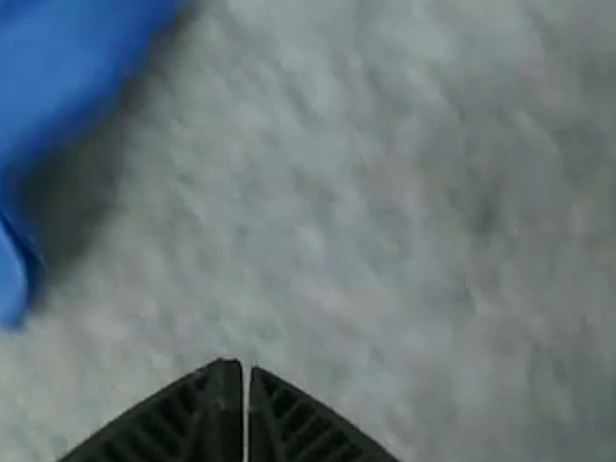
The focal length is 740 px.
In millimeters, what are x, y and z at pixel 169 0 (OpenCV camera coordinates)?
(-36, -61, 200)

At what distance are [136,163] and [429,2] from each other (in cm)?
9.1

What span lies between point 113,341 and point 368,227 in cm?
8.0

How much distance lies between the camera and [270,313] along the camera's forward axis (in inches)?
8.48

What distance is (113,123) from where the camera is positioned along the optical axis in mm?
205

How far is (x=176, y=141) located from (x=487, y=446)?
0.130 metres

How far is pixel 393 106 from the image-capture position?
21.0cm

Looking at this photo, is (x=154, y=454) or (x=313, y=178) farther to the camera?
(x=313, y=178)

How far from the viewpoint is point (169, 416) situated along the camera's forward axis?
116 millimetres

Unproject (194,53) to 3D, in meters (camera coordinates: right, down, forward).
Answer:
(-0.031, -0.048, 0.204)

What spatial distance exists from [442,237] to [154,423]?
0.125 meters

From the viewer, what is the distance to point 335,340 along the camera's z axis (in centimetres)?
21.8

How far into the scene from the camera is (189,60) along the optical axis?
204mm

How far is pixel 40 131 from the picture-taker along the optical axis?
0.616 ft

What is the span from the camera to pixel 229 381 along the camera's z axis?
12.6cm

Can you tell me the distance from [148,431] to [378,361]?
11.9 cm

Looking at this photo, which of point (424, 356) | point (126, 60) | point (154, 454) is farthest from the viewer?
point (424, 356)

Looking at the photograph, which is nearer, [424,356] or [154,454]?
[154,454]

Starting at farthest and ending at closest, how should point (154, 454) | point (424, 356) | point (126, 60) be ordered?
point (424, 356) > point (126, 60) > point (154, 454)

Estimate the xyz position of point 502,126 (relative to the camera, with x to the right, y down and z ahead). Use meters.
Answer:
(0.055, -0.029, 0.213)

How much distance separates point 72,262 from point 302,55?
0.086m

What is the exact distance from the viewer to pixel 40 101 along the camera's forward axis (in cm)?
18.5
